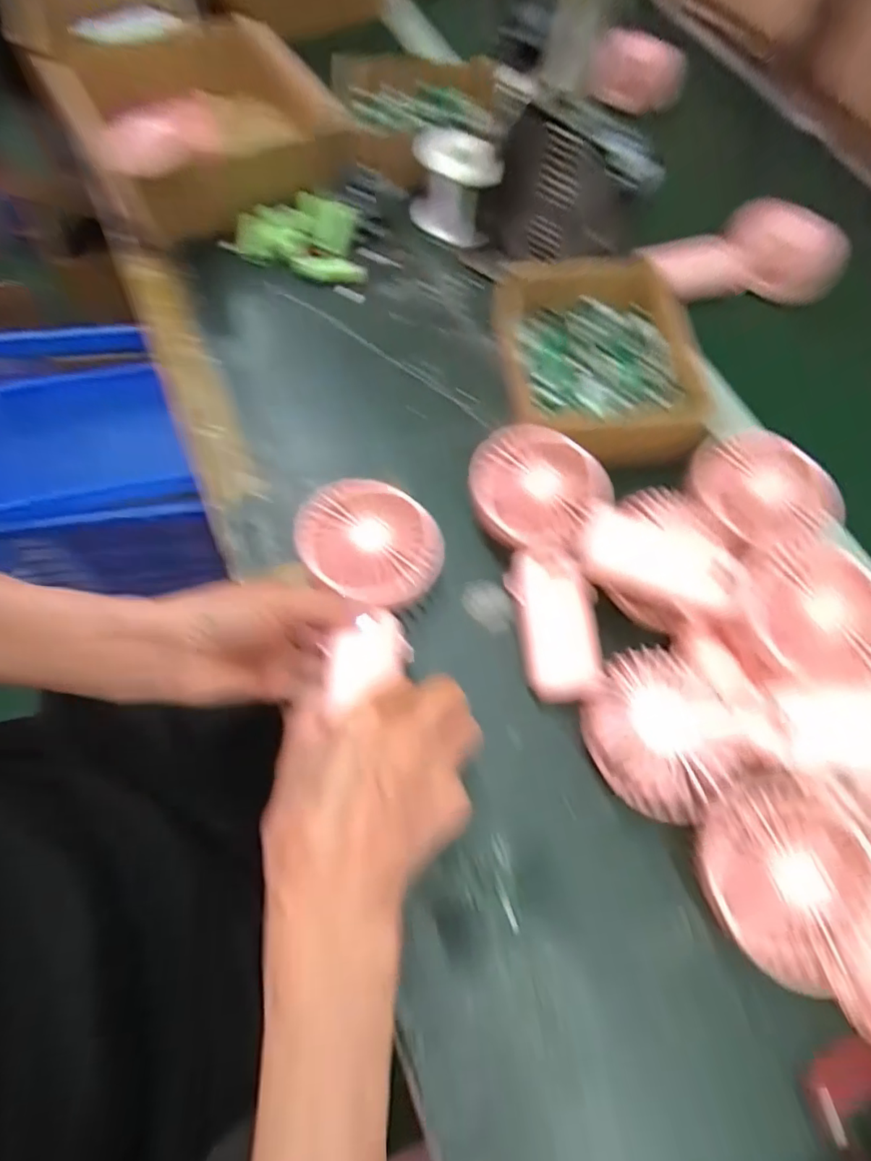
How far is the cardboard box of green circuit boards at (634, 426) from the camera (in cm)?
47.0
